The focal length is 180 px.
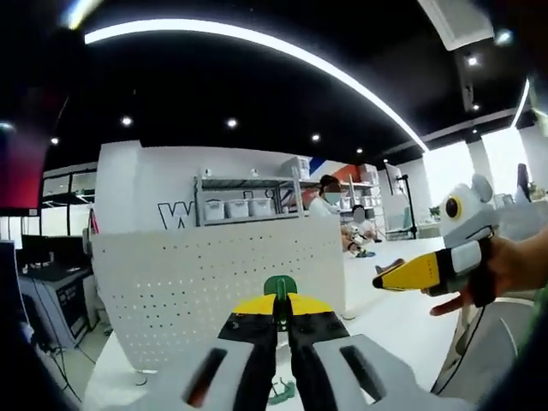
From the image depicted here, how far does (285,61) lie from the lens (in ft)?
5.790

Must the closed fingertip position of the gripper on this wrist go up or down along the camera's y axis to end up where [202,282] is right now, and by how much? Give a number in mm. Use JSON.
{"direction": "down", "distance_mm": 110}

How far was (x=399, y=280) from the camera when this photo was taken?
10.2cm

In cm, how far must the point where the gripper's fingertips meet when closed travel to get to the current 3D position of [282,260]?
34.9

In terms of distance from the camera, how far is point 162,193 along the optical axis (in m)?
2.361

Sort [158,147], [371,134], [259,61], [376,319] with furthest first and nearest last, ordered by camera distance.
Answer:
[371,134] → [158,147] → [259,61] → [376,319]

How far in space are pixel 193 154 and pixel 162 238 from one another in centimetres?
283.1

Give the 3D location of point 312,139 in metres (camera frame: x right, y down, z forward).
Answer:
(0.728, -1.533, 3.695)

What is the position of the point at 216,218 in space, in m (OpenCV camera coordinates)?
(-0.797, 0.117, 2.221)

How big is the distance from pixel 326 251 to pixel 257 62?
7.758 ft

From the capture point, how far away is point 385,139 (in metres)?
4.019

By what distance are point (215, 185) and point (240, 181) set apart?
372mm

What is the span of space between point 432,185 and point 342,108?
11.602 ft

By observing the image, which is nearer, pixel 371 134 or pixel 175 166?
pixel 175 166

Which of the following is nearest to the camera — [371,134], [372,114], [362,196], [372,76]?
[372,76]

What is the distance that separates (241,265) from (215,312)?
0.442 feet

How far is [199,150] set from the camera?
2.760 metres

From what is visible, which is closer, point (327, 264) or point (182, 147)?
point (327, 264)

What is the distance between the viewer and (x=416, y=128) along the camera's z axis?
3197mm

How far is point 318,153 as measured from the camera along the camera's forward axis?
4.190 m

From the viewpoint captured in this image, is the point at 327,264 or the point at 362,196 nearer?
the point at 327,264

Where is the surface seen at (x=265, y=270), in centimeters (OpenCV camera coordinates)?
(-3.2, 15.1, 43.5)

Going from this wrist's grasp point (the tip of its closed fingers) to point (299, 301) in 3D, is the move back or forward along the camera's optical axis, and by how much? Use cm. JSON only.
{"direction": "back", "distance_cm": 3.9}

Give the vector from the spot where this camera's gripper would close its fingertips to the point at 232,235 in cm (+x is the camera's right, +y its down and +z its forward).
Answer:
(-10.4, 1.0, 28.1)

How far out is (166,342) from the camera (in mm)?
276

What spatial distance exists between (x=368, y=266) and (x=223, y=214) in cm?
182.2

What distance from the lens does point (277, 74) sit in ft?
6.534
